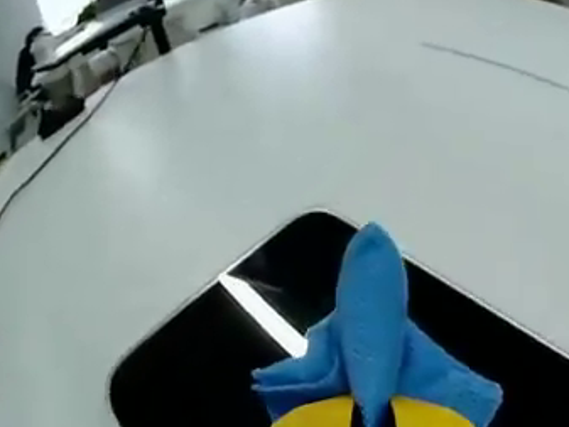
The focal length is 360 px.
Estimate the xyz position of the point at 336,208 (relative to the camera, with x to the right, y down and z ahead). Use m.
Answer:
(0.031, -0.003, 0.208)

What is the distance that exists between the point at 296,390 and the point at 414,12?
63.7cm

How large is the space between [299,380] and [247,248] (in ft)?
0.310

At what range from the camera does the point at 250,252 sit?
0.194 m

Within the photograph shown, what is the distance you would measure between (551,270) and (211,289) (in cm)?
17.6

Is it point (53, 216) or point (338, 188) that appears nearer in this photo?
point (338, 188)

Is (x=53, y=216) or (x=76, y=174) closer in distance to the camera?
(x=53, y=216)

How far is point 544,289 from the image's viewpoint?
135mm

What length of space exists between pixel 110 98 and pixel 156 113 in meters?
0.201

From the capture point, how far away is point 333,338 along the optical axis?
11.8 centimetres

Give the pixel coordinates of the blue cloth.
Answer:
[372,341]

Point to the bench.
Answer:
(503,147)

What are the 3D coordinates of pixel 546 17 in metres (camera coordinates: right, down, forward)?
(0.489, -0.412, 0.491)

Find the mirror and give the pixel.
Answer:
(554,417)

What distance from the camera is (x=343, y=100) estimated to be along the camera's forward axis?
0.309 metres

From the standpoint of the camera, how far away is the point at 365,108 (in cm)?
29.0

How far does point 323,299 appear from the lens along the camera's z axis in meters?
0.160

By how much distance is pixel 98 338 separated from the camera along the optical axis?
0.181 metres

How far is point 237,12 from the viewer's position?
4.328m

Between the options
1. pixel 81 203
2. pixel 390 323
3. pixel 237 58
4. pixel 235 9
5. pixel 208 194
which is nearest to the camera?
pixel 390 323
